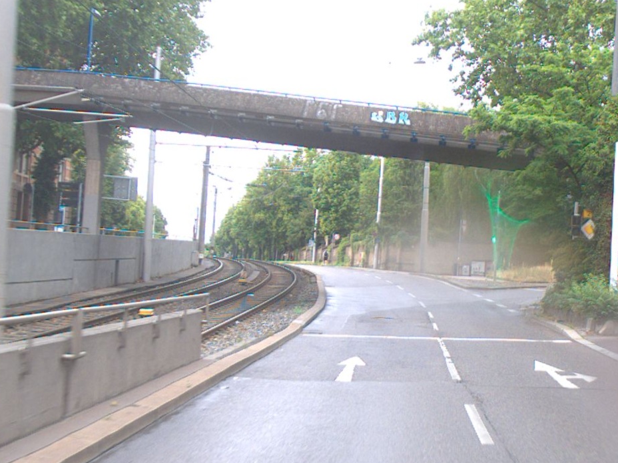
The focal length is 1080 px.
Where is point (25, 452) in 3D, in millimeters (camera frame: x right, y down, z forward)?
(-2079, 1548, 8036)

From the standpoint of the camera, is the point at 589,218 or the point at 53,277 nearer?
the point at 589,218

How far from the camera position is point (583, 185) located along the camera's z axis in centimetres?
3080

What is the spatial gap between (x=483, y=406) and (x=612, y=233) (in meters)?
17.8

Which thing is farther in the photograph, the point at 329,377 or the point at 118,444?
the point at 329,377

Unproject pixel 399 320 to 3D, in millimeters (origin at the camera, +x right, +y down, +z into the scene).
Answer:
(2606, 2443, 30937)

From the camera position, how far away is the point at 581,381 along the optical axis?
15.6 meters

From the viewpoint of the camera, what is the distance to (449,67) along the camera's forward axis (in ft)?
133

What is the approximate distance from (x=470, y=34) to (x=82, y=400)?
103 ft

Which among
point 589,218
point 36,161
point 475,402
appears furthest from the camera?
point 36,161

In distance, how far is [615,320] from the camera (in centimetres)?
2578

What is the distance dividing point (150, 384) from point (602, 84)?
22.8 m

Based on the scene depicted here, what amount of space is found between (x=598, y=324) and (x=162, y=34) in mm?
37075

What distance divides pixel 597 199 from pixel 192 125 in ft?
53.0

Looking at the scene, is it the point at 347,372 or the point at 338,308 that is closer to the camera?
the point at 347,372

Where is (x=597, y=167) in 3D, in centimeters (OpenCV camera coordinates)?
(790, -169, 2904)

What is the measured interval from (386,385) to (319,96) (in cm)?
2428

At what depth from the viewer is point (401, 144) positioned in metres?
37.8

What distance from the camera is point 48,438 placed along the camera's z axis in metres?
8.64

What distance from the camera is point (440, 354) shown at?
19751 millimetres

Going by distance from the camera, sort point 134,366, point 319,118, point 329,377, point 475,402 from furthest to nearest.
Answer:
point 319,118
point 329,377
point 475,402
point 134,366

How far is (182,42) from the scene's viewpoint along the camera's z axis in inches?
2460

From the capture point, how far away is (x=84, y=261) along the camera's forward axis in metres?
38.0
